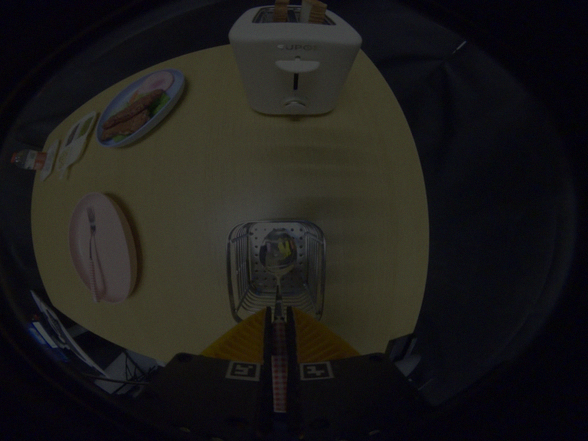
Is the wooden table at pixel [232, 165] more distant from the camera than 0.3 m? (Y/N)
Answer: N.
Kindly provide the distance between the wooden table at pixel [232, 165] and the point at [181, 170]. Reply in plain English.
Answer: 0.079 m or so.
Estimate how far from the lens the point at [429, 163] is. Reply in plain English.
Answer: About 0.537 m from the camera.
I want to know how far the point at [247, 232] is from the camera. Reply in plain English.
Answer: Somewhere near 0.232 m.
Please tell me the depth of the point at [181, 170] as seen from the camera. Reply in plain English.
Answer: Roughly 0.242 m from the viewpoint.
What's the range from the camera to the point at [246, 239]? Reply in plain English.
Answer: The point at [246, 239] sits about 0.231 m away.
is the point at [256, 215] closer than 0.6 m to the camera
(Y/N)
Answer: Y.
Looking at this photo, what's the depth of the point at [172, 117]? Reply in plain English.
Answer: That's 0.238 m.
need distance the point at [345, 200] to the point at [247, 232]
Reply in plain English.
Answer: About 0.131 m, straight-line.
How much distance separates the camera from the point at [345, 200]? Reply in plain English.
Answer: The camera is 0.249 m from the point at [345, 200].
